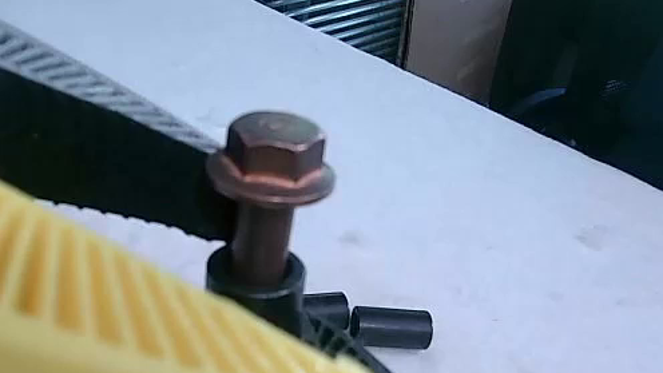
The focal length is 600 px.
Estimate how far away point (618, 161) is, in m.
0.47
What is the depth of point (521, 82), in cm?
161.0
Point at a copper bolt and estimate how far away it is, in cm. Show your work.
Location: (270, 169)
Endpoints: (239, 205), (333, 181)
Size in pixels = √((333 - 239)² + (205 - 181)²) = 97 px
Real size ≈ 1.6 cm
Depth = focal length × real size / size in pixels = 600 × 1.6 / 97 = 9.9 cm
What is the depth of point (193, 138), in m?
0.10
